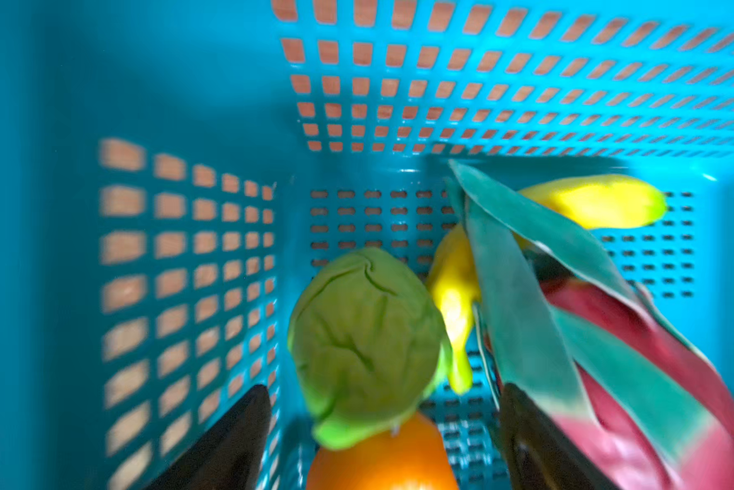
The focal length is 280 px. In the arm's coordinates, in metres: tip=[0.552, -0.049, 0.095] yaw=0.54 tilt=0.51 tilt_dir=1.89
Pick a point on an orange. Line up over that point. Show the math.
Orange: at (383, 461)
Spot straight below the gripper: (378, 395)
Offset right in the image ≈ 0.003 m
Offset up in the image ≈ -0.033 m
Image right, in the arm's axes = (cos(yaw), sin(yaw)) = (cos(0.54), sin(0.54)) = (0.858, 0.514)
Image up, in the arm's axes = (-sin(yaw), cos(yaw)) = (-0.514, 0.858)
Move = offset right × image right + offset up × image up = 0.003 × (0.858, 0.514) + (-0.033) × (-0.514, 0.858) = (0.020, -0.027) m
Goal = tip + move = (0.552, -0.049) + (0.020, -0.027) = (0.572, -0.076) m
Distance to move = √(0.020² + (-0.027)²) = 0.034 m
Lined up already (within 0.02 m)? 0.034 ≥ 0.02, so no
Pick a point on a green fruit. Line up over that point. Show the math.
Green fruit: at (366, 340)
Spot straight below the gripper: (378, 395)
Offset right in the image ≈ -0.004 m
Offset up in the image ≈ 0.016 m
Image right, in the arm's axes = (cos(yaw), sin(yaw)) = (cos(0.54), sin(0.54)) = (0.858, 0.514)
Image up, in the arm's axes = (-sin(yaw), cos(yaw)) = (-0.514, 0.858)
Move = offset right × image right + offset up × image up = -0.004 × (0.858, 0.514) + 0.016 × (-0.514, 0.858) = (-0.012, 0.012) m
Goal = tip + move = (0.552, -0.049) + (-0.012, 0.012) = (0.540, -0.037) m
Distance to move = √((-0.012)² + 0.012²) = 0.017 m
Lined up already (within 0.02 m)? 0.017 < 0.02, so yes
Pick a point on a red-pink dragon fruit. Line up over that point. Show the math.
Red-pink dragon fruit: at (624, 366)
Spot straight below the gripper: (378, 395)
Offset right in the image ≈ 0.085 m
Offset up in the image ≈ 0.009 m
Image right, in the arm's axes = (cos(yaw), sin(yaw)) = (cos(0.54), sin(0.54)) = (0.858, 0.514)
Image up, in the arm's axes = (-sin(yaw), cos(yaw)) = (-0.514, 0.858)
Move = offset right × image right + offset up × image up = 0.085 × (0.858, 0.514) + 0.009 × (-0.514, 0.858) = (0.068, 0.051) m
Goal = tip + move = (0.552, -0.049) + (0.068, 0.051) = (0.620, 0.002) m
Distance to move = √(0.068² + 0.051²) = 0.085 m
Lined up already (within 0.02 m)? 0.085 ≥ 0.02, so no
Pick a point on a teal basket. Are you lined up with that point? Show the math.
Teal basket: at (495, 86)
Spot straight below the gripper: (378, 395)
Offset right in the image ≈ 0.044 m
Offset up in the image ≈ 0.105 m
Image right, in the arm's axes = (cos(yaw), sin(yaw)) = (cos(0.54), sin(0.54)) = (0.858, 0.514)
Image up, in the arm's axes = (-sin(yaw), cos(yaw)) = (-0.514, 0.858)
Move = offset right × image right + offset up × image up = 0.044 × (0.858, 0.514) + 0.105 × (-0.514, 0.858) = (-0.016, 0.113) m
Goal = tip + move = (0.552, -0.049) + (-0.016, 0.113) = (0.536, 0.064) m
Distance to move = √((-0.016)² + 0.113²) = 0.114 m
Lined up (within 0.02 m)? 0.114 ≥ 0.02, so no
